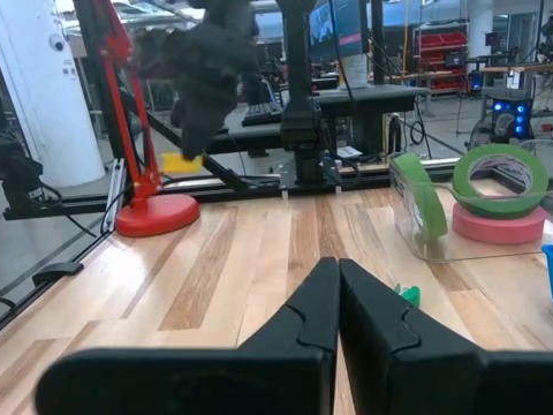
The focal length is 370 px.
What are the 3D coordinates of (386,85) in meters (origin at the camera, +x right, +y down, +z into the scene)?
(0.384, -0.423, 1.280)

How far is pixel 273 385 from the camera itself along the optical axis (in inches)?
1.39

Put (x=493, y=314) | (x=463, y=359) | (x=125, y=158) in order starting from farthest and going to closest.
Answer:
(x=125, y=158) > (x=493, y=314) > (x=463, y=359)

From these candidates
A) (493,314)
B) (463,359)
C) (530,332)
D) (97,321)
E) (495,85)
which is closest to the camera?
(463,359)

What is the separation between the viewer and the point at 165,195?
0.760 meters

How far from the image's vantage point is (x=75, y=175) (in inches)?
139.36

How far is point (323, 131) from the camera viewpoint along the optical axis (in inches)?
28.64

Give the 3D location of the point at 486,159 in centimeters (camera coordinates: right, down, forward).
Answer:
(30.9, -7.0, 52.6)

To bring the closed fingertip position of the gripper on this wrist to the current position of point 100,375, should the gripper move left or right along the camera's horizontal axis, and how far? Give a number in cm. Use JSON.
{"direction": "left", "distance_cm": 3.5}

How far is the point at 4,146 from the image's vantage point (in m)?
0.756

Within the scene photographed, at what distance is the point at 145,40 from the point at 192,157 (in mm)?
128

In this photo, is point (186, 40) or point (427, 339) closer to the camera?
point (427, 339)

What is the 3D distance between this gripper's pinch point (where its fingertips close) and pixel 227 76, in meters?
0.318

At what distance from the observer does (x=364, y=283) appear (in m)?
0.084

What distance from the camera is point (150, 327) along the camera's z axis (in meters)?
0.406

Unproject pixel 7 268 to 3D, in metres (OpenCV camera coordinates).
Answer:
(-1.677, 0.379, 2.457)

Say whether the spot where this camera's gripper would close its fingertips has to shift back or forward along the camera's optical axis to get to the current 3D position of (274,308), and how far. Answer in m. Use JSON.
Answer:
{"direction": "forward", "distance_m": 0.301}

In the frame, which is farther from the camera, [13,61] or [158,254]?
[13,61]

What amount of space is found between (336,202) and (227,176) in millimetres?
230

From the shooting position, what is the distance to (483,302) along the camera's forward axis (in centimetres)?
36.8

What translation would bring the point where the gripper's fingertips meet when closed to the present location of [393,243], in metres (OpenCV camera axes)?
(0.146, 0.032, 0.408)

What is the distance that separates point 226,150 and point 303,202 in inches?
21.51

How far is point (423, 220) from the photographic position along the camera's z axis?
1.495 ft

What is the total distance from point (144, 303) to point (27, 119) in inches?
140.44

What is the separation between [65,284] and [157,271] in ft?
0.399

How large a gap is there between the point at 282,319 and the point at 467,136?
3.985m

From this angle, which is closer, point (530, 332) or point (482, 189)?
point (530, 332)
